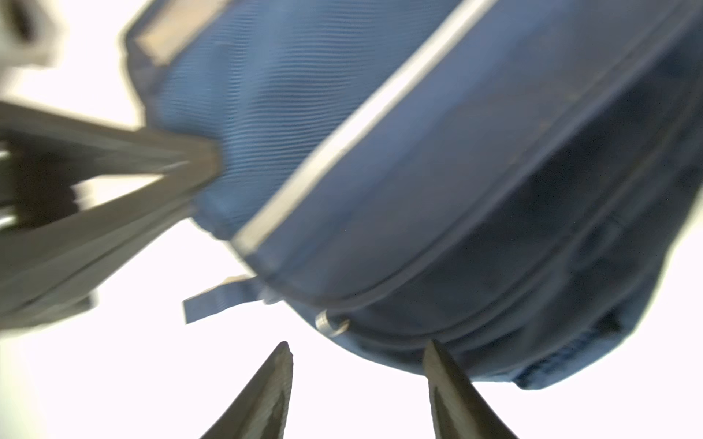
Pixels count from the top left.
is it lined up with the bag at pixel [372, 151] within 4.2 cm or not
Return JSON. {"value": false}
